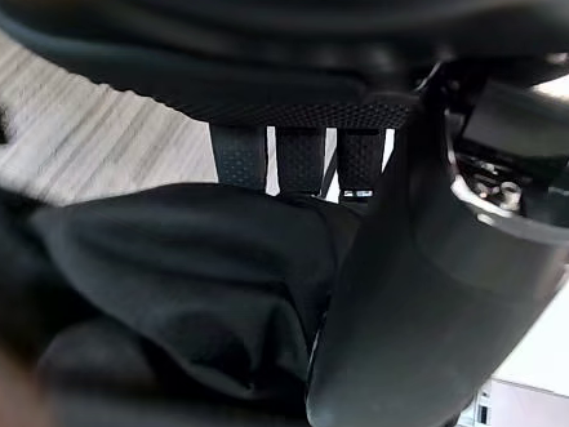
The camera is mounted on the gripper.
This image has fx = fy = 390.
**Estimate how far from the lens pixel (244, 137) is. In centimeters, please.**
about 11 cm

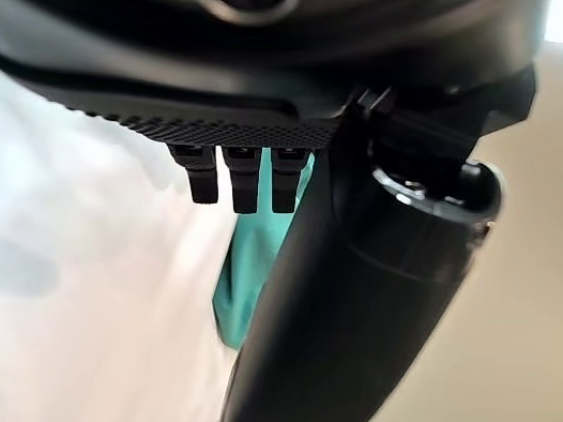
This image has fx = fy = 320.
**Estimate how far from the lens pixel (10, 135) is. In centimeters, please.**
about 15 cm

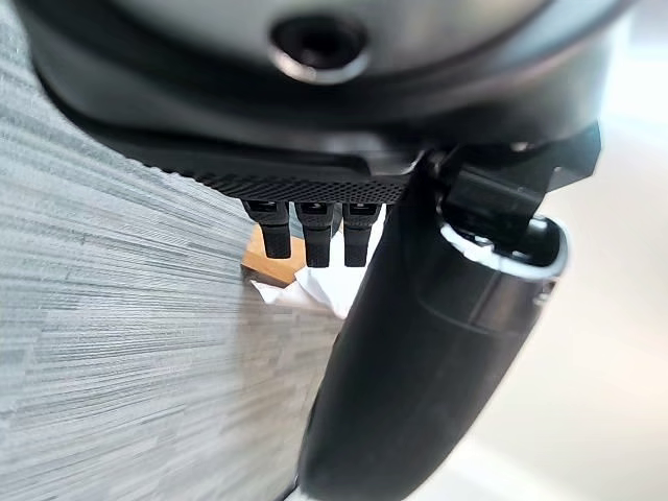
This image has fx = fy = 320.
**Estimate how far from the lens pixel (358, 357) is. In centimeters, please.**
about 6 cm

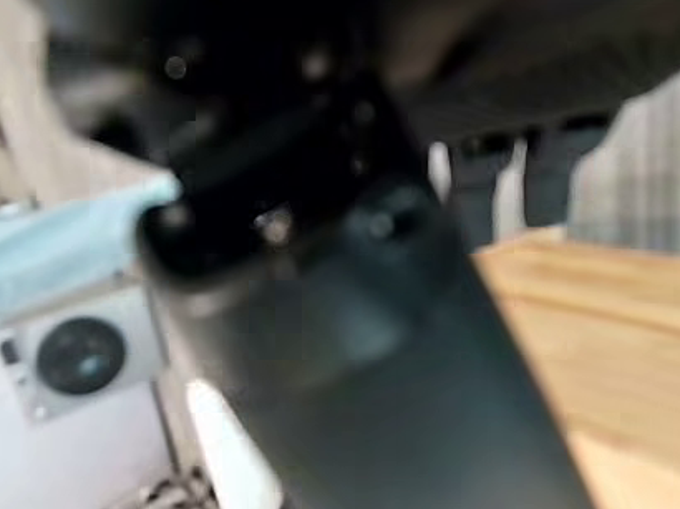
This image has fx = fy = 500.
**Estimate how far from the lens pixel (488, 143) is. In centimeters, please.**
about 16 cm

